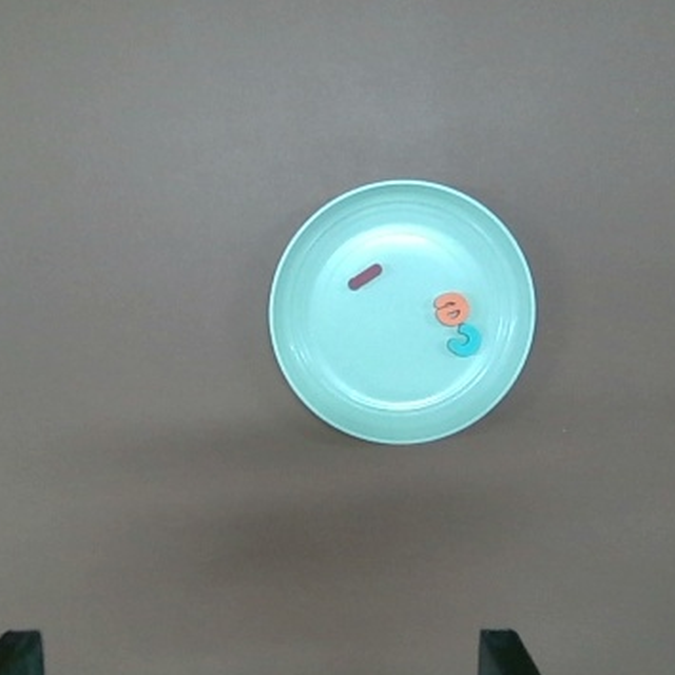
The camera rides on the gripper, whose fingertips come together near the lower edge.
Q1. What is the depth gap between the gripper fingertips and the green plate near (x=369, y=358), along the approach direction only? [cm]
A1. 41 centimetres forward.

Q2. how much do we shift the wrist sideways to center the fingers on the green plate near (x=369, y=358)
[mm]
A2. Something like 56 millimetres to the right.

